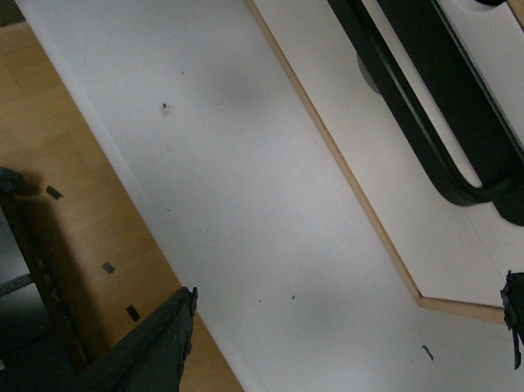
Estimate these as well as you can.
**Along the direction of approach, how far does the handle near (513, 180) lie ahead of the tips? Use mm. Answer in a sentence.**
The forward offset of the handle near (513, 180) from the gripper's fingertips along the tool axis is 70 mm.

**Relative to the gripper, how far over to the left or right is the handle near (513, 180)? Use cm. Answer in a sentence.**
Lining my fingers up with the handle near (513, 180) takes a sideways move of 8.2 cm to the right.

